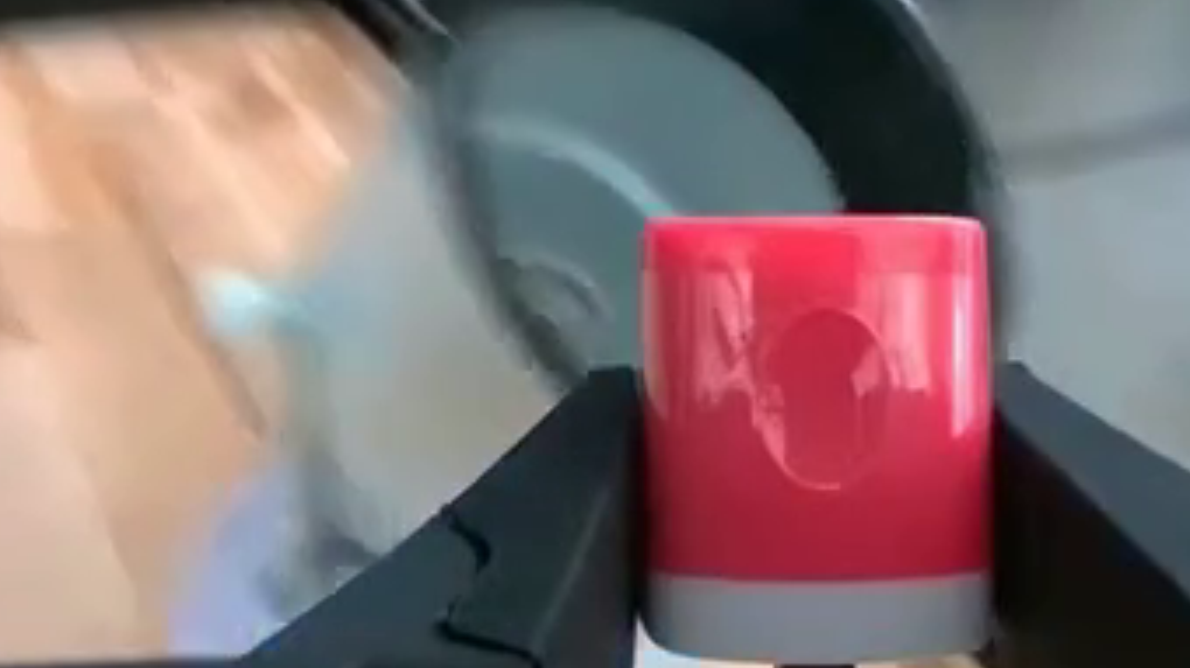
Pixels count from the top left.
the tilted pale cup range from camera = 22.4 cm.
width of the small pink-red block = 2.8 cm.
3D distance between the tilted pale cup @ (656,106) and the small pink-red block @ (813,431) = 14.4 cm.
